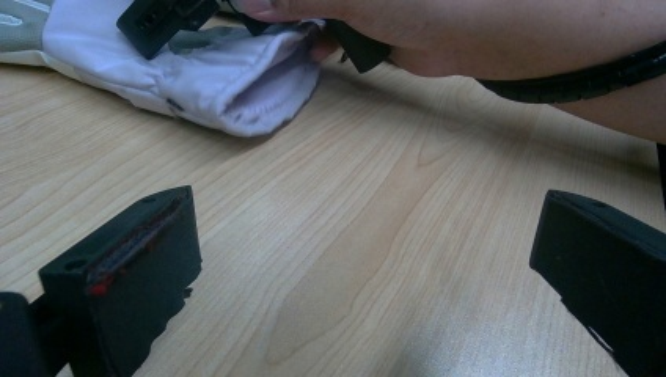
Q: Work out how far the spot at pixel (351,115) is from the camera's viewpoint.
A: About 8.7in
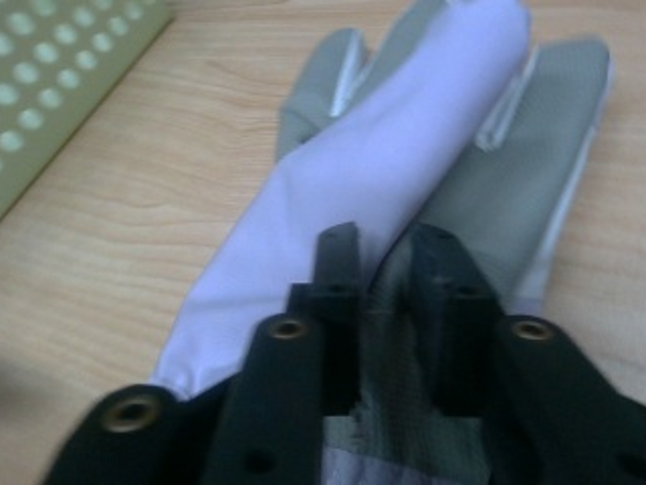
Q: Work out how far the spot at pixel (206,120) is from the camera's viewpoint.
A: About 8.7in
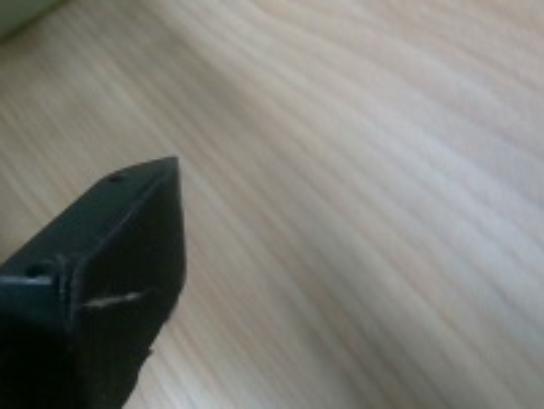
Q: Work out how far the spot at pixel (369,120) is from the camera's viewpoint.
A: About 6.6in
